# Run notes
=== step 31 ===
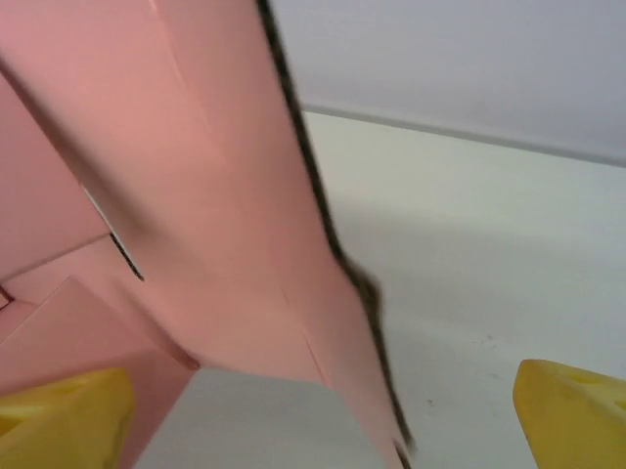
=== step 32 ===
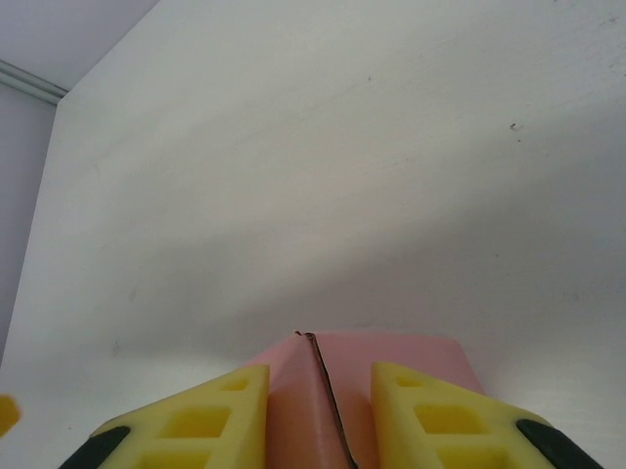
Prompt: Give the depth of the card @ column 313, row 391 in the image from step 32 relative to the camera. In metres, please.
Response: 0.09

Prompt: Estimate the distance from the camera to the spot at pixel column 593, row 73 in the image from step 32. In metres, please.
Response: 0.16

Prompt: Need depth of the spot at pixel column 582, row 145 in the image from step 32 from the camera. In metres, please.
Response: 0.15

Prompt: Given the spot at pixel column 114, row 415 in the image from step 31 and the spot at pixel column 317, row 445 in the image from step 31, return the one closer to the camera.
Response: spot at pixel column 114, row 415 in the image from step 31

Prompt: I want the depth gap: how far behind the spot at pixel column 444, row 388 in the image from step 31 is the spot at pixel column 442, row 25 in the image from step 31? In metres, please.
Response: 0.12

